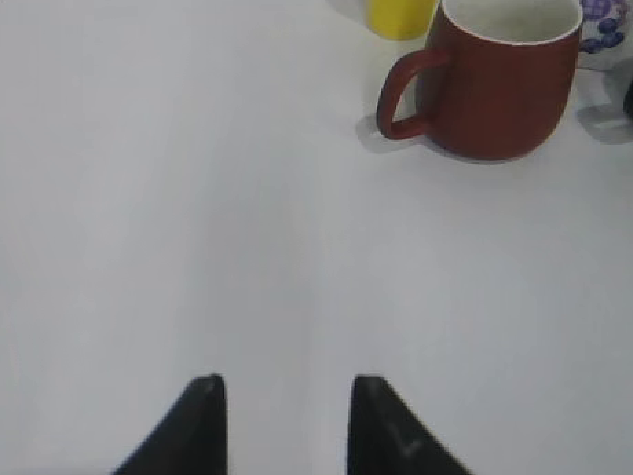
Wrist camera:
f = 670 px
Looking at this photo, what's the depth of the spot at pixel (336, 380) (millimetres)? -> About 319 millimetres.
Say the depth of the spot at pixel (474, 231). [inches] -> 15.2 inches, roughly.
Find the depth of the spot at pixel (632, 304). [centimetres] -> Roughly 35.5 centimetres from the viewpoint.
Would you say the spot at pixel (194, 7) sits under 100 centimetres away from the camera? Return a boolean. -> True
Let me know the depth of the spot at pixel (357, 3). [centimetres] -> Depth: 55.2 centimetres.
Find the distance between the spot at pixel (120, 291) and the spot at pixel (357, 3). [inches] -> About 12.8 inches apart.
